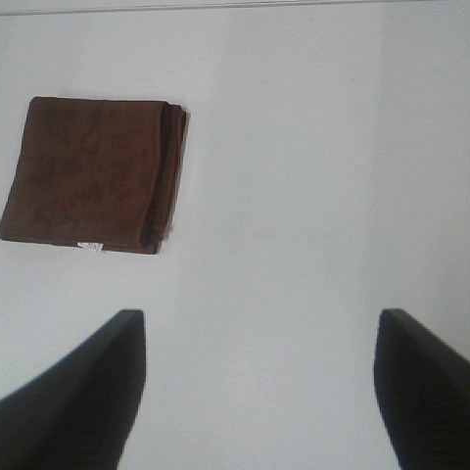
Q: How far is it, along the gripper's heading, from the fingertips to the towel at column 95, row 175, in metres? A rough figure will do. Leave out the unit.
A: 0.37
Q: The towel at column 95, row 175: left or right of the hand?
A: left
